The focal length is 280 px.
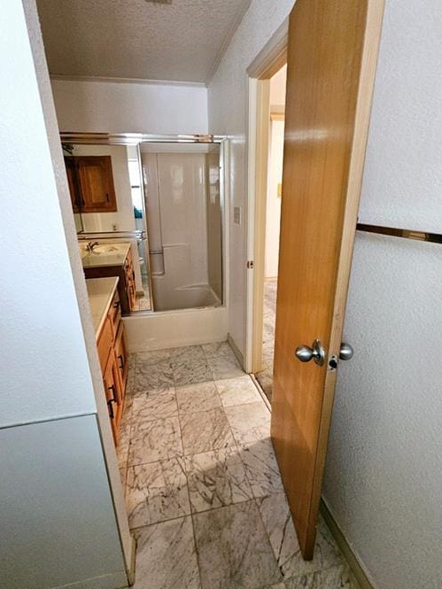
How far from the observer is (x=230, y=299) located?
256 centimetres

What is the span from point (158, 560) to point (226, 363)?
1.38 metres

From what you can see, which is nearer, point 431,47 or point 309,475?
point 431,47

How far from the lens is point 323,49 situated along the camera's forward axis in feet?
2.52

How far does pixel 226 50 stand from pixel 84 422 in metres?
2.53

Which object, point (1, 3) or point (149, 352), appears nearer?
point (1, 3)

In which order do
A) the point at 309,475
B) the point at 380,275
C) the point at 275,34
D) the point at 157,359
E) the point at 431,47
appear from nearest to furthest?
the point at 431,47
the point at 380,275
the point at 309,475
the point at 275,34
the point at 157,359

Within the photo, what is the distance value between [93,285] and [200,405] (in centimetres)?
112

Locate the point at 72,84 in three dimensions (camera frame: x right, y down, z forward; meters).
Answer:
(-1.41, -1.99, 2.49)

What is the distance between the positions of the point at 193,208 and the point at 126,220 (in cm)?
81

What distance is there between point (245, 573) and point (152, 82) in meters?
3.58

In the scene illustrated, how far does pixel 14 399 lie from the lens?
29.5 inches

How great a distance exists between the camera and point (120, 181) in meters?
2.55

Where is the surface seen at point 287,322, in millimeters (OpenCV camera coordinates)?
(286, 119, 1207)

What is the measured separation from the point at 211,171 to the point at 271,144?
160cm

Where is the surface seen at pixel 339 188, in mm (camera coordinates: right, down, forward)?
(310, -280, 719)

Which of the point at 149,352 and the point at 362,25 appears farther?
the point at 149,352

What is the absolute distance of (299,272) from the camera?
103cm

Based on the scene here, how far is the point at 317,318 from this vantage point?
2.92 ft

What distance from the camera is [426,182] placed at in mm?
659

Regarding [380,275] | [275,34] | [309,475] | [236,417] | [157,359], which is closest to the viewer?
[380,275]

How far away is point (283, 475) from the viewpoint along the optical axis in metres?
1.39

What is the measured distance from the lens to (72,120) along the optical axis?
2.60 m
